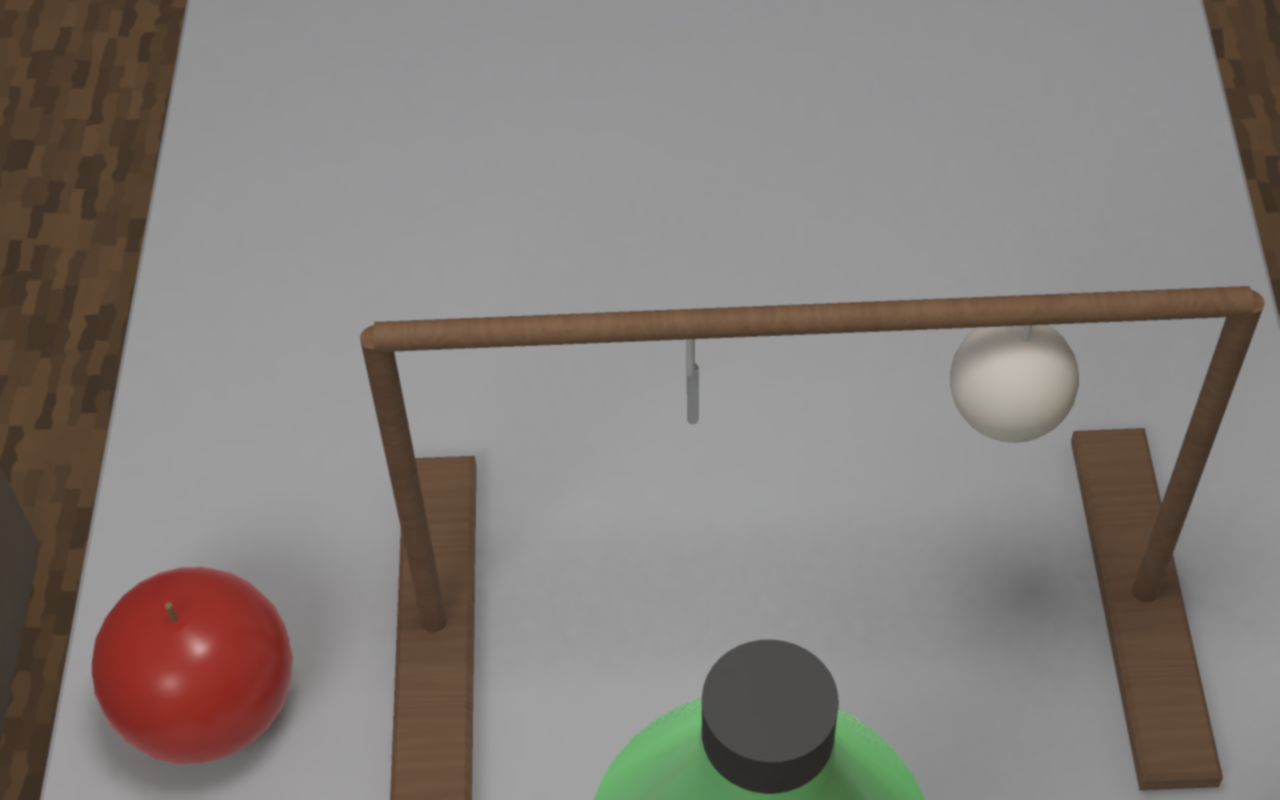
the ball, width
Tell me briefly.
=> The span of the ball from edge to edge is 42 millimeters.
